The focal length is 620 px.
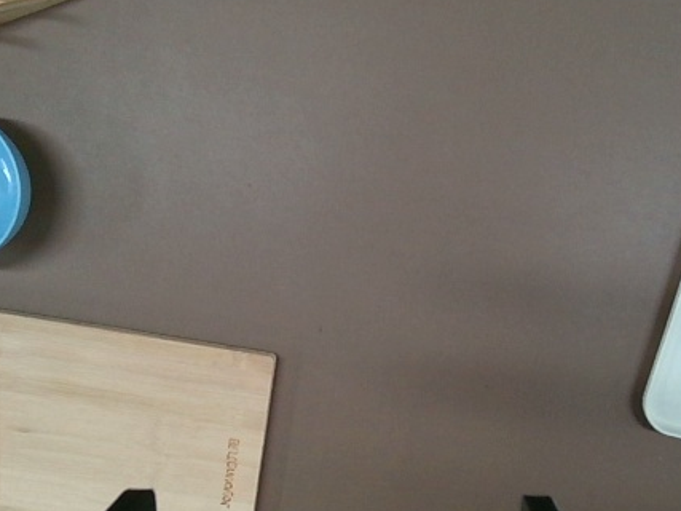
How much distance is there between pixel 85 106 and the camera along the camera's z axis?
57.5cm

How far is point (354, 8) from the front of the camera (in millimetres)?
560

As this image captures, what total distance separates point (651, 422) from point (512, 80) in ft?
1.144

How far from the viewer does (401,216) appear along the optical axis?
57.2cm

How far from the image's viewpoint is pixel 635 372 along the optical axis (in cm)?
57.4

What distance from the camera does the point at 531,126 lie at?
0.562 m

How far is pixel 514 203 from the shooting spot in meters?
0.568

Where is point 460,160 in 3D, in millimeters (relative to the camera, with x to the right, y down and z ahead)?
(110, -86, 566)

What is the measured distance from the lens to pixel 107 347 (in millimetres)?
575

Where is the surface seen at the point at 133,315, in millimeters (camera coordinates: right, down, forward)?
(-193, 57, 586)

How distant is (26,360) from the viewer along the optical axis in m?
0.579

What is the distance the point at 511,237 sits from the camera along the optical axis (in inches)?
22.44

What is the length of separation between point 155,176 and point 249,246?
105mm

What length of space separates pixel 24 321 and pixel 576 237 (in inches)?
20.28

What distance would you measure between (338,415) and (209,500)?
147 mm

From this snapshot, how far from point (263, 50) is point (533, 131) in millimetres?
253

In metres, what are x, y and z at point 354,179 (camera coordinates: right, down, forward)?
(0.014, -0.068, 0.570)

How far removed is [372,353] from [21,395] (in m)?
0.328
